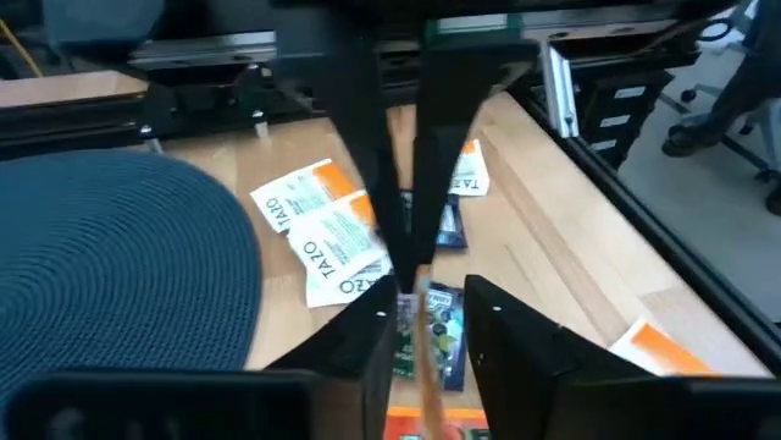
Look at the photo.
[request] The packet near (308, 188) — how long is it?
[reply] 83 millimetres
